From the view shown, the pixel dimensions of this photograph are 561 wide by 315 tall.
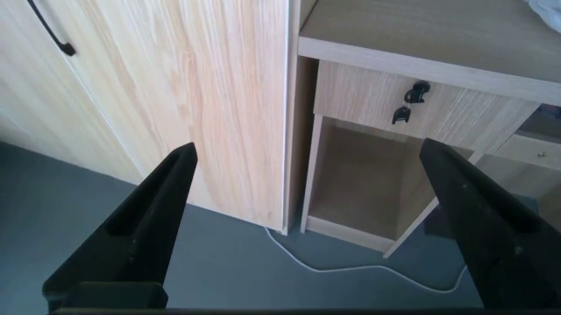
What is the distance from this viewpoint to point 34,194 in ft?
3.311

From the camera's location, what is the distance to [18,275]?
855 millimetres

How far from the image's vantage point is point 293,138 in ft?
1.750

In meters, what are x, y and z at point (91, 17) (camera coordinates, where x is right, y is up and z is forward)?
(-0.291, 0.226, 0.435)

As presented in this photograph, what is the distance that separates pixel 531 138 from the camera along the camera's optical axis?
41.2 cm

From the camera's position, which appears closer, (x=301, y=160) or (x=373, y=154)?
(x=301, y=160)

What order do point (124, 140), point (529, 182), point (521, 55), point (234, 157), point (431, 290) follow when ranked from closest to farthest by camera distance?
point (521, 55), point (234, 157), point (124, 140), point (431, 290), point (529, 182)

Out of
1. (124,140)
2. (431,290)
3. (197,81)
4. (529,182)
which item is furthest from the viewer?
(529,182)

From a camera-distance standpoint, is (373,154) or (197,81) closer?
(197,81)

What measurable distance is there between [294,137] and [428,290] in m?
0.680

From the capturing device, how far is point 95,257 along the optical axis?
7.0 centimetres

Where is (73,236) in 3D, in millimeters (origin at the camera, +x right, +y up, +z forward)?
(-675, -239, 924)

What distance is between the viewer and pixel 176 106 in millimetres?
543

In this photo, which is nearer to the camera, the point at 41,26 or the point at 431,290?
the point at 41,26

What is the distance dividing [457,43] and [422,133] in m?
0.140

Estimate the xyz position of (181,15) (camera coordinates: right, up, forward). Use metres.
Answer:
(-0.136, 0.203, 0.388)

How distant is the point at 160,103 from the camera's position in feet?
1.805

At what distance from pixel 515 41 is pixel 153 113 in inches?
23.95

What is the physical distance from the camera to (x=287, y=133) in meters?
0.522

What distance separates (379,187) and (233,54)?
2.159 feet

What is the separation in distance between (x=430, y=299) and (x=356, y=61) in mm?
798

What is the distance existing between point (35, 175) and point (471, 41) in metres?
1.364

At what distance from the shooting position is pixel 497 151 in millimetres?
448
